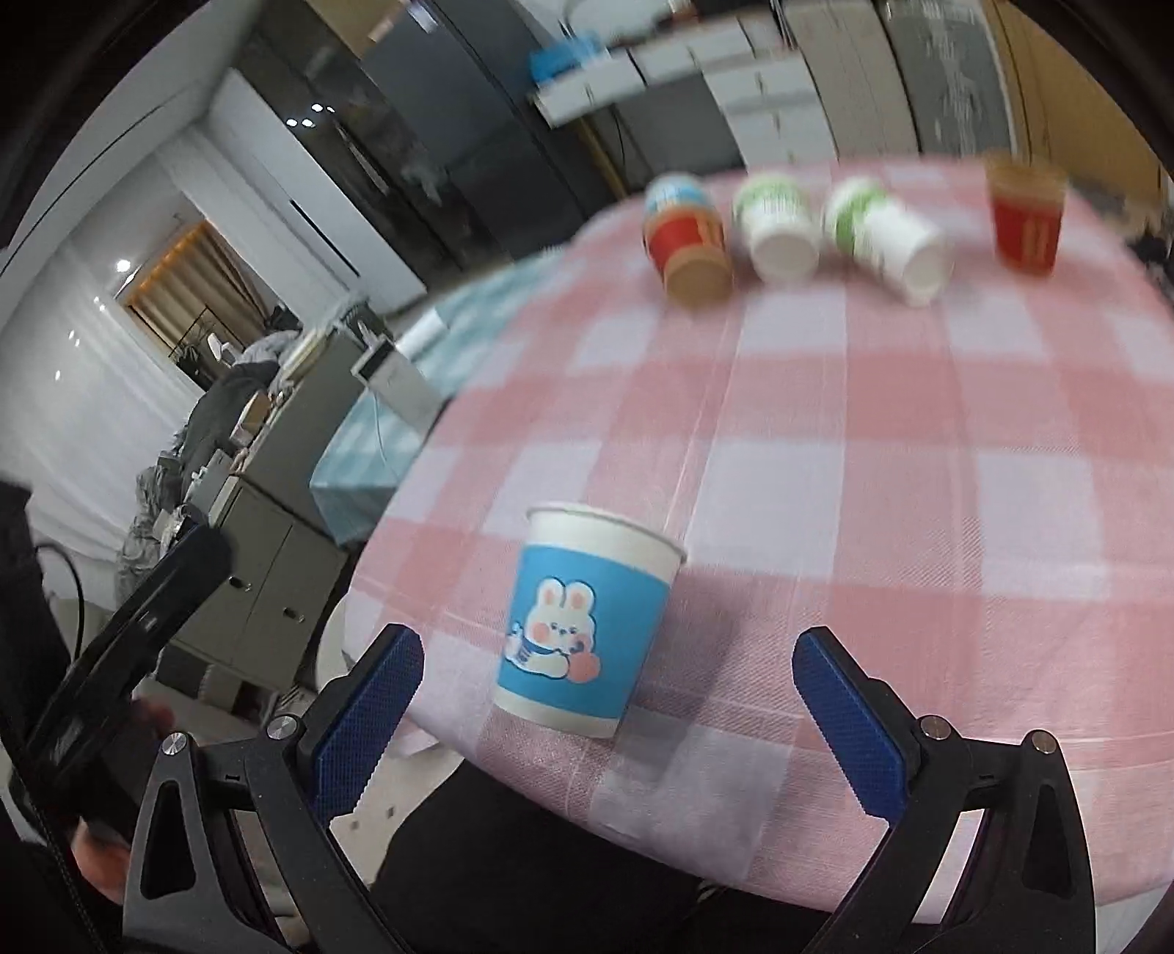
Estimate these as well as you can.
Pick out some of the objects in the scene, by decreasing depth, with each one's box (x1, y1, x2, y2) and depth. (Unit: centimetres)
1. gray cabinet: [175, 477, 346, 691]; 86.8 cm
2. white box: [352, 336, 444, 436]; 57.1 cm
3. blue paper cup: [645, 174, 716, 219]; 36.0 cm
4. red paper cup: [644, 206, 732, 307]; 29.7 cm
5. green and white cup: [733, 174, 822, 284]; 26.7 cm
6. green and white cup: [823, 177, 954, 307]; 21.8 cm
7. blue paper cup: [494, 503, 685, 738]; 15.4 cm

